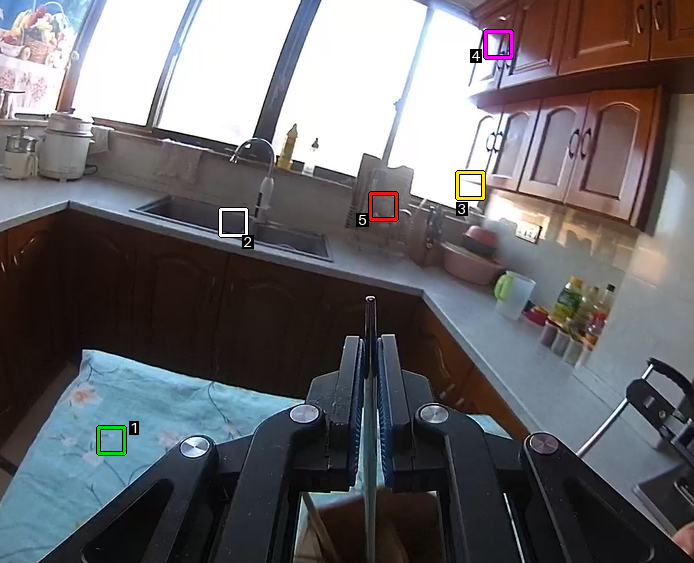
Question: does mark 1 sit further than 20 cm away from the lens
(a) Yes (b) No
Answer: (a)

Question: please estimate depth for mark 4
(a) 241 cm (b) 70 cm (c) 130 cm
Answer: (c)

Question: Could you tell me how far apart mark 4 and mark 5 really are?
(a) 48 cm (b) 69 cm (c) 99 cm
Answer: (c)

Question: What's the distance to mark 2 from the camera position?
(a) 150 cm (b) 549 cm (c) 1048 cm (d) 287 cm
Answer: (a)

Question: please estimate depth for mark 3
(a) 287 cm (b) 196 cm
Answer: (b)

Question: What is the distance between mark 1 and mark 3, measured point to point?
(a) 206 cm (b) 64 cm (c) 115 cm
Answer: (a)

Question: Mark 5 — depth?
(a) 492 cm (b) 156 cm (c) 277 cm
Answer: (b)

